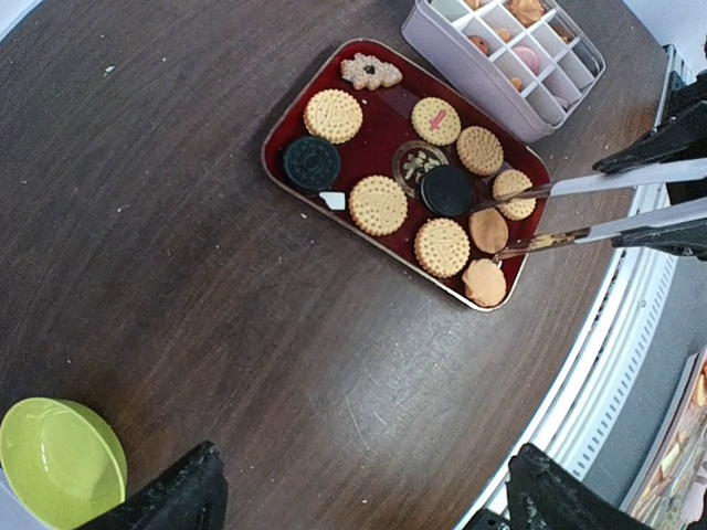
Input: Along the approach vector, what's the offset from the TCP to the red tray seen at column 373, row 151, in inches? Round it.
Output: 10 in.
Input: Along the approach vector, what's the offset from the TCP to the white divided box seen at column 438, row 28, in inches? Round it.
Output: 11 in.
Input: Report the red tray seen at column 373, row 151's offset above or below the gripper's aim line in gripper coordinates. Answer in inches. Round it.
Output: Up: 2 in.
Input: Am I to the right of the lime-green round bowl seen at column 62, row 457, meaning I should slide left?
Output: Yes.
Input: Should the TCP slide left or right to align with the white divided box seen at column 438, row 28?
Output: Right.
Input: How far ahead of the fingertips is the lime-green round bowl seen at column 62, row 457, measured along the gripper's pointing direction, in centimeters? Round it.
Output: 6 cm.
